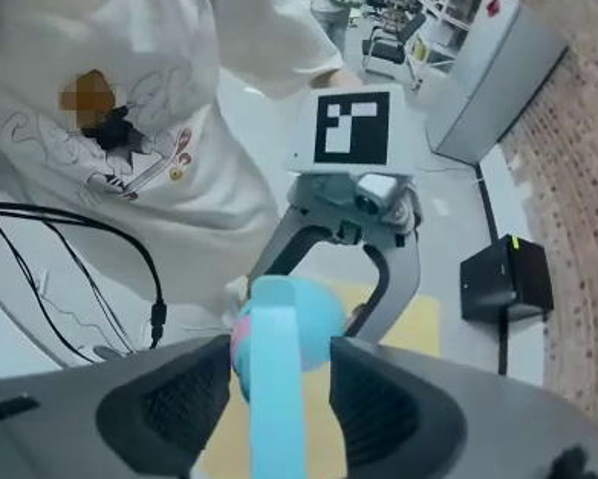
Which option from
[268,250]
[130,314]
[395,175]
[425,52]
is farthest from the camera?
[425,52]

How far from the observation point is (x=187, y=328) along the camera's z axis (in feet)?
4.11

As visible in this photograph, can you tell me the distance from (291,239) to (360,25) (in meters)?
5.67

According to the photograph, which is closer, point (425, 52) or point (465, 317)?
point (465, 317)

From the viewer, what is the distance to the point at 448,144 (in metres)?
2.01

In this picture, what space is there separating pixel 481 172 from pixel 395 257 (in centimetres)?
273.3

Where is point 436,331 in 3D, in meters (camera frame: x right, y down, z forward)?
(0.437, 0.291, 0.659)

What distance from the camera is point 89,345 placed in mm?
1083

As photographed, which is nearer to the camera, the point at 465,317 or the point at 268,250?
the point at 268,250

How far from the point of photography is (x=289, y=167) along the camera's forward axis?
177mm

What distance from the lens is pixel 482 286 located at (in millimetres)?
1321

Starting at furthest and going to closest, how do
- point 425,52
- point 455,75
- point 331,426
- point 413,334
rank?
point 425,52, point 455,75, point 413,334, point 331,426

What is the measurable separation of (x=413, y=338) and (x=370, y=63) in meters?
3.65

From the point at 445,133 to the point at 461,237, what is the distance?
1.01 m

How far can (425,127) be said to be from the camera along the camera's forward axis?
2336mm

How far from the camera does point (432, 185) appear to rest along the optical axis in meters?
1.97

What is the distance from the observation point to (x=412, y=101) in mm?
2593

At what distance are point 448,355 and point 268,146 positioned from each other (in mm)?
2166

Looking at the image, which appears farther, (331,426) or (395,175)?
(331,426)

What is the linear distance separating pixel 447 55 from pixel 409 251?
362.9cm

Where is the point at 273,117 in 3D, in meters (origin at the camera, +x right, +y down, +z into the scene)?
(-0.249, -1.242, 2.147)

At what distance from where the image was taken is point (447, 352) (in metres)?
1.36

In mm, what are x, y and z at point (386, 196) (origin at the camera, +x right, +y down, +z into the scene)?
(59, -28, 149)
